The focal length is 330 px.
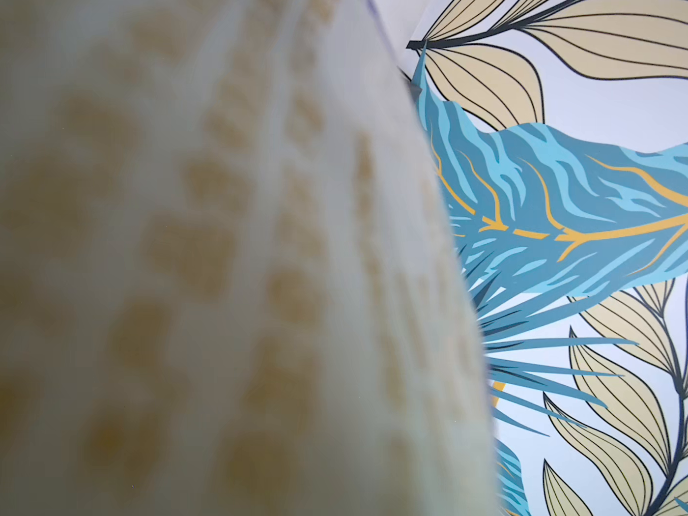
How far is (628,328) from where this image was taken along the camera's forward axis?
20.67 inches

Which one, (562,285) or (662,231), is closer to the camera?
(662,231)

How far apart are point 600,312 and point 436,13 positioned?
45.2cm

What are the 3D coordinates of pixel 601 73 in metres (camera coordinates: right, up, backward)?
(0.296, 0.202, -0.451)

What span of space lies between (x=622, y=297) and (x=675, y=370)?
110mm

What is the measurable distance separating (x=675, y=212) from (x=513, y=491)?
0.515 m

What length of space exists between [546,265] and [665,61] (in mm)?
244

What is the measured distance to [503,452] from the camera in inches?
26.22

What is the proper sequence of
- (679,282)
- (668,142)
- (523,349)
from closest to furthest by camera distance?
1. (668,142)
2. (679,282)
3. (523,349)

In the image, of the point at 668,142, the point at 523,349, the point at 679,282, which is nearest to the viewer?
the point at 668,142

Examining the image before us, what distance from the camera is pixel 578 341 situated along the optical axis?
1.825 feet

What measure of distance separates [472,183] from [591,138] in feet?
0.451

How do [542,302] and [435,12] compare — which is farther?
[542,302]

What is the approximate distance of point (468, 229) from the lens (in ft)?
1.868

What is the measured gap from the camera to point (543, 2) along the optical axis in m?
0.449

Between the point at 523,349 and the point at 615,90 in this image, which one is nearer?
the point at 615,90

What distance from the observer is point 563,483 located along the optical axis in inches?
24.97

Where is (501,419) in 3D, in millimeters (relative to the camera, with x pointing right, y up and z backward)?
(273, -271, -647)

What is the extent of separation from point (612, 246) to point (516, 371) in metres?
0.227

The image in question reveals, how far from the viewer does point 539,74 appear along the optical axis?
0.473 metres

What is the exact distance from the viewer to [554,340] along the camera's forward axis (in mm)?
570

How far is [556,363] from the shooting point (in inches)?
22.78

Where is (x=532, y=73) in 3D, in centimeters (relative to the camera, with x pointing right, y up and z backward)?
(23.4, 21.9, -47.5)
